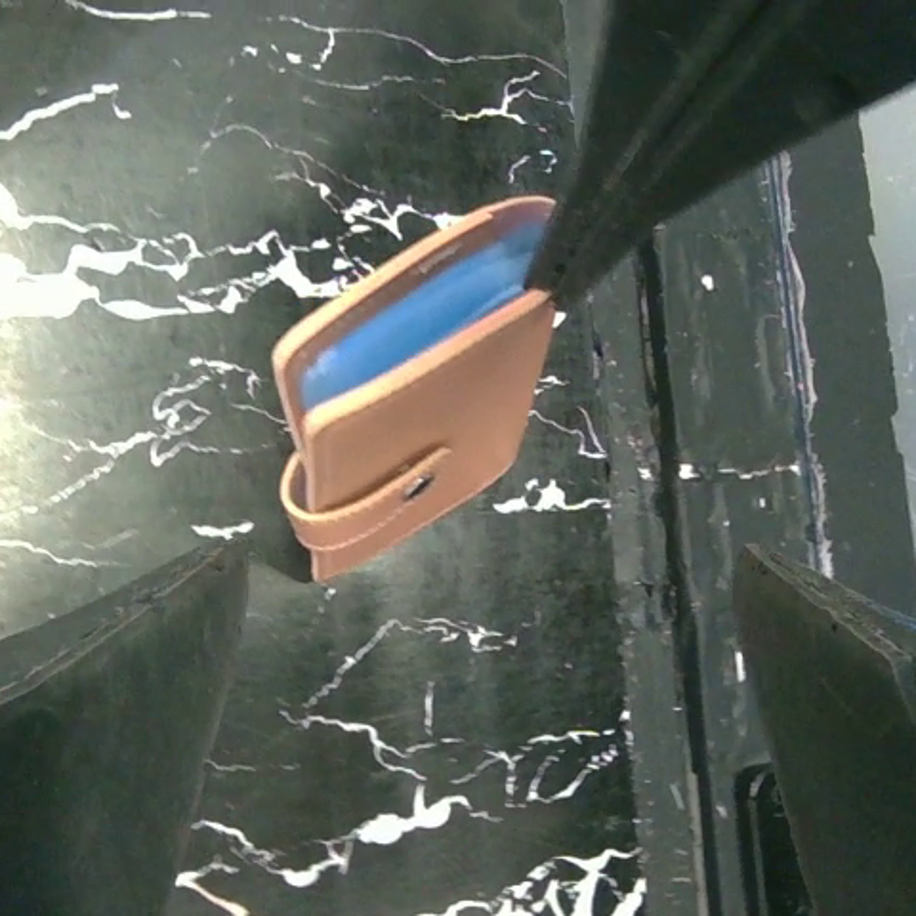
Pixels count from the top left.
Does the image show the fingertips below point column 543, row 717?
No.
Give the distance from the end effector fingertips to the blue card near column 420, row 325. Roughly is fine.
About 5 centimetres from the blue card near column 420, row 325.
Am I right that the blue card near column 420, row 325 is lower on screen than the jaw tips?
No.
